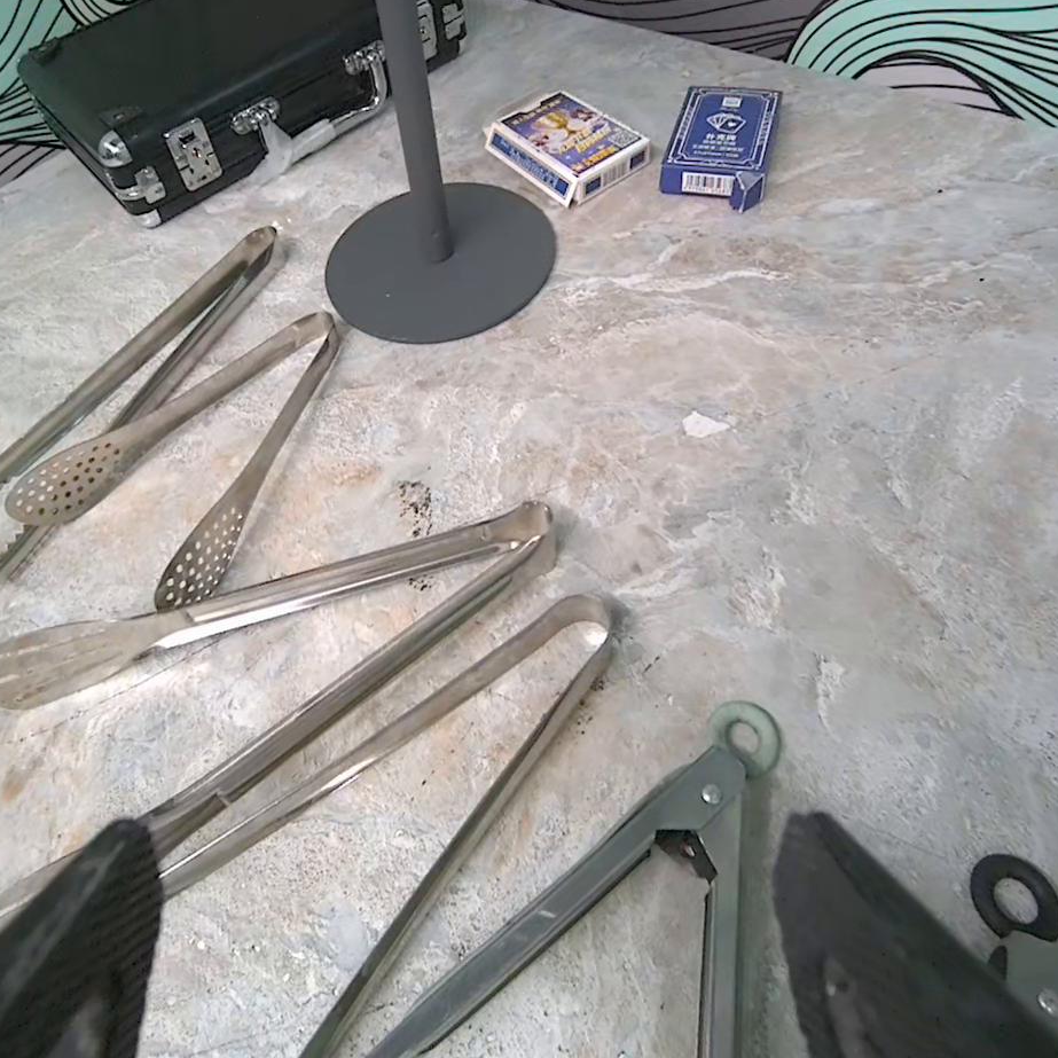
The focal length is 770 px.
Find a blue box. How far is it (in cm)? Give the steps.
Location: (725, 126)
Edge pixels: (673, 131), (769, 153)
Apparent size = √((769 - 673)² + (153 - 131)²) = 98 px
Physical size ≈ 6.1 cm
Depth = focal length × physical size / apparent size = 770 × 6.1 / 98 = 47.9 cm
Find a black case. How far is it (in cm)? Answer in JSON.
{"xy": [151, 88], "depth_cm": 54.3}
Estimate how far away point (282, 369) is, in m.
0.446
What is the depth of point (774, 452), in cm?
36.3
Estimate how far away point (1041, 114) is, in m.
0.490
